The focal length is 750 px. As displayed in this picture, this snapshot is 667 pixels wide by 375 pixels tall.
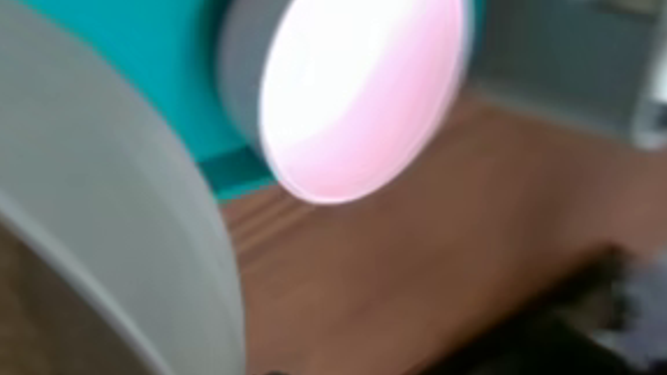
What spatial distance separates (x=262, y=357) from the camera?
1.416 feet

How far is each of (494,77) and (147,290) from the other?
0.395 metres

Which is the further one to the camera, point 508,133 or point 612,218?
point 612,218

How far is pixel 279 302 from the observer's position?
0.421m

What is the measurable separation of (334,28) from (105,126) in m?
0.270

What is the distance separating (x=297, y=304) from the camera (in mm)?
434

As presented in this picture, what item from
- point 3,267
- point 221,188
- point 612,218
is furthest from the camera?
point 612,218

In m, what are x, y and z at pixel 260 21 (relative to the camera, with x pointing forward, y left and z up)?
(0.288, 0.029, 0.064)

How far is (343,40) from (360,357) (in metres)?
0.235

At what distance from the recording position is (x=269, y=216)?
0.386 meters

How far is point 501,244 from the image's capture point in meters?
0.573

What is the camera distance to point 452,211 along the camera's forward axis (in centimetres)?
50.8

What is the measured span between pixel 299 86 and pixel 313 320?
0.165 meters

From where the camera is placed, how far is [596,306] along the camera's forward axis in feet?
2.238

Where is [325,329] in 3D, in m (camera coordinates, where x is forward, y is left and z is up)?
(0.463, 0.006, -0.085)

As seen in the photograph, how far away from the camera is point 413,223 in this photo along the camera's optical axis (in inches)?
18.98

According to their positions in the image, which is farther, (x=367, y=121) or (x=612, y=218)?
(x=612, y=218)

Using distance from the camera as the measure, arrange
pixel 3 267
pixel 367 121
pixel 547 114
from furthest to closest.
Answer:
1. pixel 547 114
2. pixel 367 121
3. pixel 3 267

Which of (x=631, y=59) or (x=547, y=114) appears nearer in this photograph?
(x=631, y=59)

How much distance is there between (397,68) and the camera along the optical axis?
1.186 ft

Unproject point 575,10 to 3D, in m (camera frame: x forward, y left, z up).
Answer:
(0.395, -0.122, 0.091)

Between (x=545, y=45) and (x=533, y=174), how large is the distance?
16.7 cm
